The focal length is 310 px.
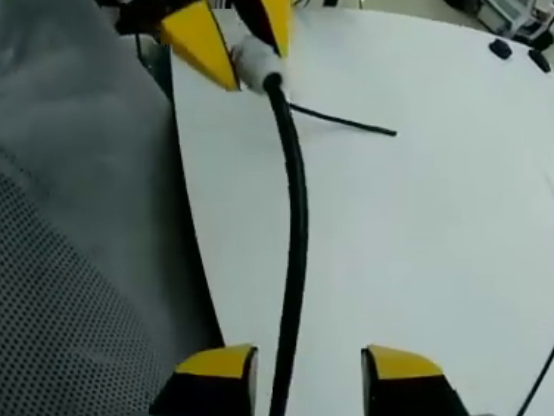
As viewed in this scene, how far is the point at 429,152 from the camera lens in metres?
0.372

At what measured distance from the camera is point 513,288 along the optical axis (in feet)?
0.959

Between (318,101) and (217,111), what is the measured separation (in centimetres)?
13.1

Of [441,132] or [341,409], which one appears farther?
[441,132]

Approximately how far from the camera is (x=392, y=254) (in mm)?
299

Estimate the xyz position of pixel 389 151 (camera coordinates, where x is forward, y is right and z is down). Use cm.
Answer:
(36.3, 13.8, -7.1)

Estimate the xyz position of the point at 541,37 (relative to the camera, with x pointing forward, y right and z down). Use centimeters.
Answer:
(159.1, 215.5, -147.8)

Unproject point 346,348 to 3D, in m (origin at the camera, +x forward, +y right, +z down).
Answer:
(0.252, 0.060, 0.126)

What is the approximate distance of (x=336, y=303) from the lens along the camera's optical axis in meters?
0.271

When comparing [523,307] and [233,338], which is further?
[523,307]

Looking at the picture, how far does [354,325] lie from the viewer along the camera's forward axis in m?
0.262

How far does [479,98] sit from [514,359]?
1.480ft

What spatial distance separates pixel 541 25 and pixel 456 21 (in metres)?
0.907

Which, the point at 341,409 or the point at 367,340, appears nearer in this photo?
the point at 341,409

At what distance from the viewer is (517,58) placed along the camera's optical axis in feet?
2.025

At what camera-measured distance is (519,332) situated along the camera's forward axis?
0.870 feet

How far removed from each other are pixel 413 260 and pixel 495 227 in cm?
14.8

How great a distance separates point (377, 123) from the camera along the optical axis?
0.382 meters

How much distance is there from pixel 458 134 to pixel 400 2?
102.94 inches

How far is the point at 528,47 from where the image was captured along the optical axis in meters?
0.701

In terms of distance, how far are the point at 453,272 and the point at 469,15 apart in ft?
11.676
